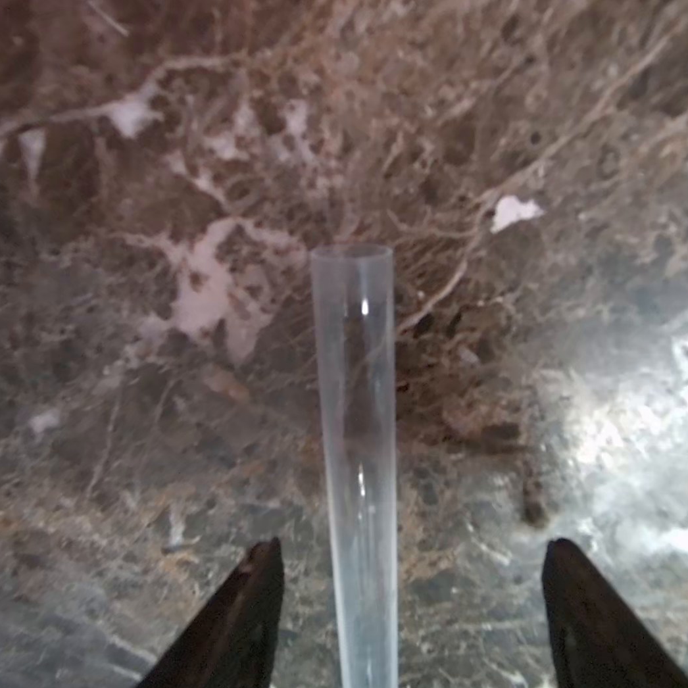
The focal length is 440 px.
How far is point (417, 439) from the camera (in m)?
0.10
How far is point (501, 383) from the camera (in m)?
0.09
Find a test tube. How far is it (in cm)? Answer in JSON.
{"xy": [354, 300], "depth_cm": 9.1}
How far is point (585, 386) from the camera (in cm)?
9.2
